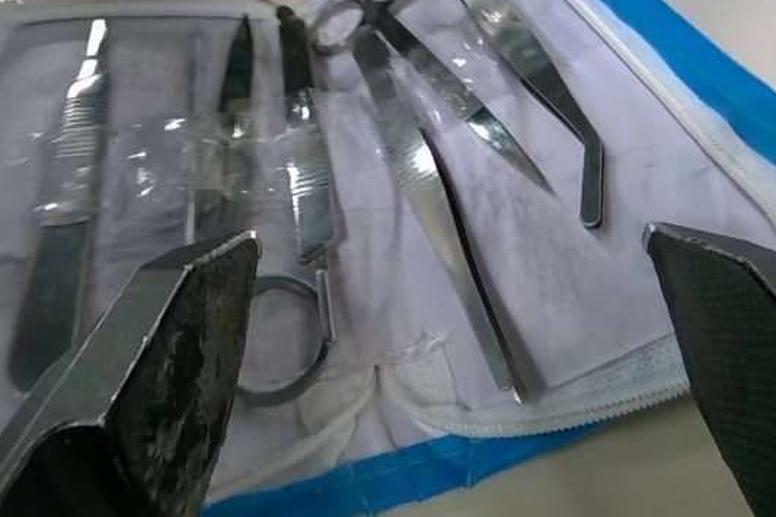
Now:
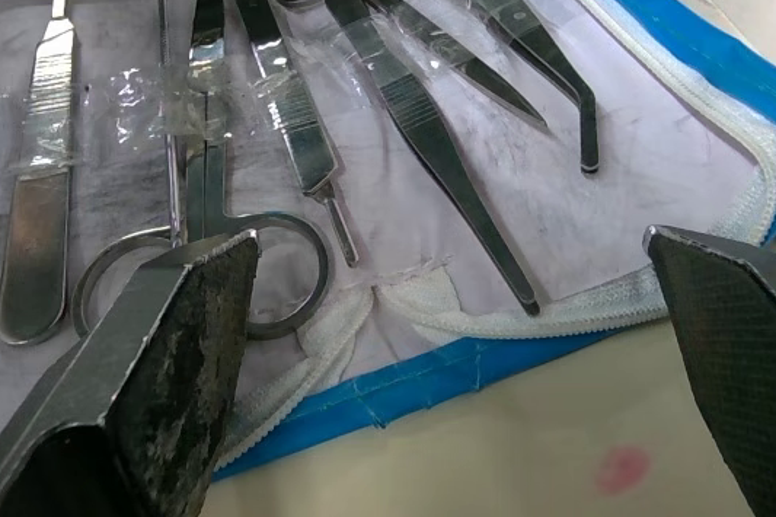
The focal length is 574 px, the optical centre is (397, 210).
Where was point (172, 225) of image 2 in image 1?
hidden
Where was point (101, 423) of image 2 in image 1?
on the gripper
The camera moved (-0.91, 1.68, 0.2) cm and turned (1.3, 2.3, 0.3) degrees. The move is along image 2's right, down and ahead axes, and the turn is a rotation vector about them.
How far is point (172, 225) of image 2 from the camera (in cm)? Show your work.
In image 1: hidden, so can't triangulate
Estimated depth ≈ 11.2 cm
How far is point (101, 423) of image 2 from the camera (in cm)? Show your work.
In image 1: it moves with the camera, so can't triangulate
Estimated depth ≈ 5.4 cm
